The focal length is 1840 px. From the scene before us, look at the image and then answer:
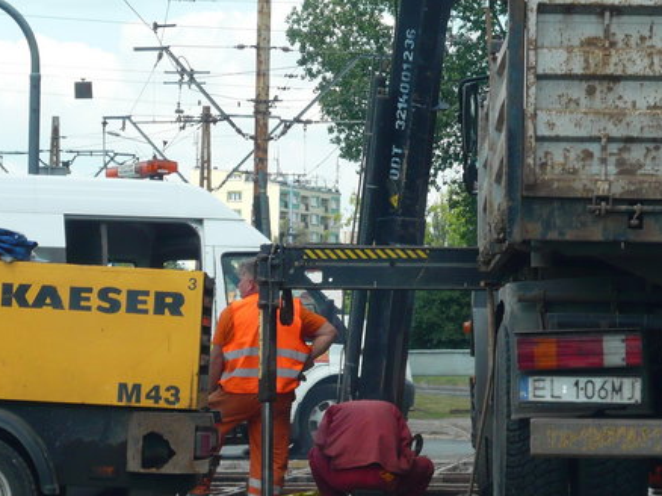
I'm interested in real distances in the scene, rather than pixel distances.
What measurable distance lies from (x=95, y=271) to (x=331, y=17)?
38983 mm

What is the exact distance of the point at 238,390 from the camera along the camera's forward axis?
11.9 m

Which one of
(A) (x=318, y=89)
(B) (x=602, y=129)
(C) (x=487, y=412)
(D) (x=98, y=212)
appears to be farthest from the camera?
(A) (x=318, y=89)

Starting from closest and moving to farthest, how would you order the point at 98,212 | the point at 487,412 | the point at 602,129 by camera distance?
the point at 602,129
the point at 487,412
the point at 98,212

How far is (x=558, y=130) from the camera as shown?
339 inches

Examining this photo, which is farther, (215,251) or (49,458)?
(215,251)

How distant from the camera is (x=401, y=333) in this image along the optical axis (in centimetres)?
1402

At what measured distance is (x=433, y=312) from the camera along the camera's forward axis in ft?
183

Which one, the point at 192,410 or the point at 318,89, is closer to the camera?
the point at 192,410

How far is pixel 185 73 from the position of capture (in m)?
43.4

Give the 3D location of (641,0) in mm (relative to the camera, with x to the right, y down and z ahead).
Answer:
(1460, -1160, 8685)

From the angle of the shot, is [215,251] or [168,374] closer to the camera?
[168,374]

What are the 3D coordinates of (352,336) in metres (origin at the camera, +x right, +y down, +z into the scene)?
(0.17, 0.69, 14.33)

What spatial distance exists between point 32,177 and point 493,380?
858 centimetres

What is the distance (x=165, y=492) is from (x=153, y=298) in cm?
96

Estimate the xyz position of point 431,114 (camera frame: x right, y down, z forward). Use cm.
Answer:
(74, -98, 1358)

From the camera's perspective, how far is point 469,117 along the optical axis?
12.0 m

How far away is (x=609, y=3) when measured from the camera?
864 cm

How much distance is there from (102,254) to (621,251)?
1012 centimetres

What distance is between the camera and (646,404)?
8837 mm

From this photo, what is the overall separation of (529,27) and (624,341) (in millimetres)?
1554

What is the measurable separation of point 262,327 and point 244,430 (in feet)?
19.6

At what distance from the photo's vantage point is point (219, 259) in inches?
709
